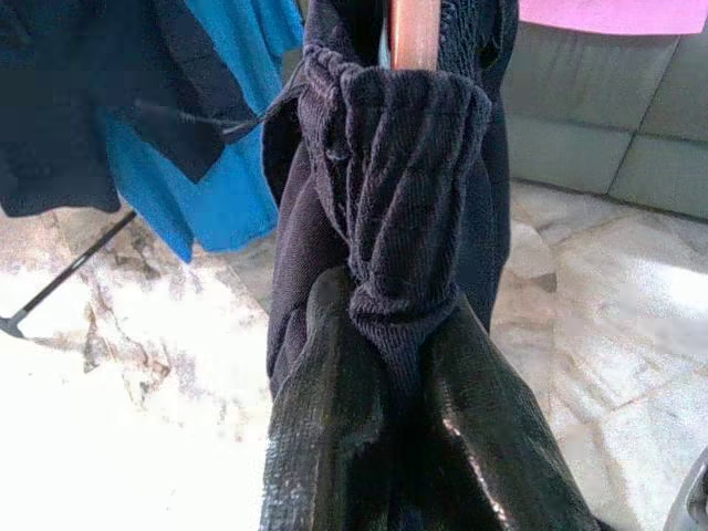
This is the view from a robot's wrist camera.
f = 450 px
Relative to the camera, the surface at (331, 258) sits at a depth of 4.0 in.
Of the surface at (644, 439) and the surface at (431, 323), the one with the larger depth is the surface at (644, 439).
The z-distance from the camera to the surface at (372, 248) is 2.5 in.
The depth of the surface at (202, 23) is 26.7 in.
